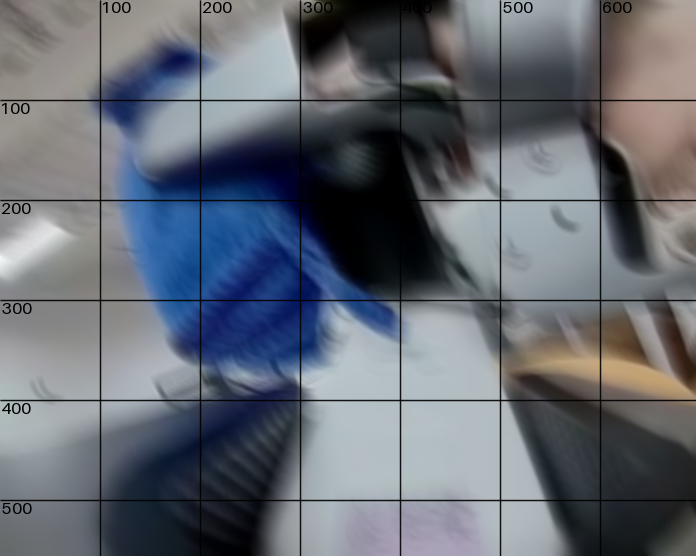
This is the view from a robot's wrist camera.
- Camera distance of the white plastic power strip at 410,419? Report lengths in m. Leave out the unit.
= 0.068
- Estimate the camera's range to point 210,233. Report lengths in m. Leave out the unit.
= 0.112
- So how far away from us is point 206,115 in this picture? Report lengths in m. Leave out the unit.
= 0.097
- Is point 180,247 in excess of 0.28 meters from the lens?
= Nope.
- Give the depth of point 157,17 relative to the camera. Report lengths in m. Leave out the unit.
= 1.303
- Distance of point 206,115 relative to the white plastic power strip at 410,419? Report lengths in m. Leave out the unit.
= 0.099
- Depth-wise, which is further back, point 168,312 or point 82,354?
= point 82,354
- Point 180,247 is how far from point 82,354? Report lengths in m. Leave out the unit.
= 4.570
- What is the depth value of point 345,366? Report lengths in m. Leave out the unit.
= 0.089
